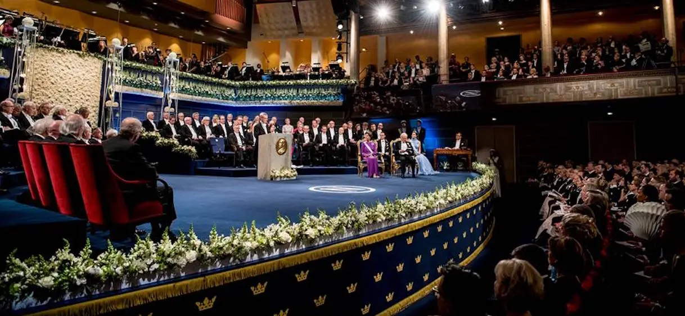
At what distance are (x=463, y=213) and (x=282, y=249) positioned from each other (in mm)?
3435

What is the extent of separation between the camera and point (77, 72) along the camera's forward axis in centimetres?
1120

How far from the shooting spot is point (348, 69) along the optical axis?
17500 mm

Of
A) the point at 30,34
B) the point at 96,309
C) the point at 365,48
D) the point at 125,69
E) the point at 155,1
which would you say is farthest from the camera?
the point at 365,48

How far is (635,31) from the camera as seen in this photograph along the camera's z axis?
16.3m

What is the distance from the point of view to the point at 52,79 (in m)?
10.6

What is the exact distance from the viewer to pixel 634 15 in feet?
52.9

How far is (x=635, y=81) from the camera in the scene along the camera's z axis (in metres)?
11.3

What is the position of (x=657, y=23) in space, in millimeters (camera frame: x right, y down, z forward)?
(12930, -5525, 15938)

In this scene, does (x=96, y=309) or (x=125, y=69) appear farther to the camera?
(x=125, y=69)

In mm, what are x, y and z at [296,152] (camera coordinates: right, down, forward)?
(-1430, -167, 12125)

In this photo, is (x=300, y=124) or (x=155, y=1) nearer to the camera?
(x=300, y=124)

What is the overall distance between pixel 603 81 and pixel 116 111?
15.1 m

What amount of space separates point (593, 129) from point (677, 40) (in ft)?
18.4

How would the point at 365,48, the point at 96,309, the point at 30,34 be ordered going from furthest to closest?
the point at 365,48 > the point at 30,34 > the point at 96,309

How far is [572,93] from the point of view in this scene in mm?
11914

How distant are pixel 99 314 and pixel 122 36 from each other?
18.4 metres

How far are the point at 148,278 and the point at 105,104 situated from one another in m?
10.1

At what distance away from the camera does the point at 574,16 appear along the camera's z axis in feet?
53.8

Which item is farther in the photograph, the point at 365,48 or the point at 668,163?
the point at 365,48

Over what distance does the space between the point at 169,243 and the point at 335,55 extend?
19.2 m

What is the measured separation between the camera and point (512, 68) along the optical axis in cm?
1381

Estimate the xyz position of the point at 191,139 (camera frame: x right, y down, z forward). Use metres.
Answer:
(-4.03, -0.49, 10.38)
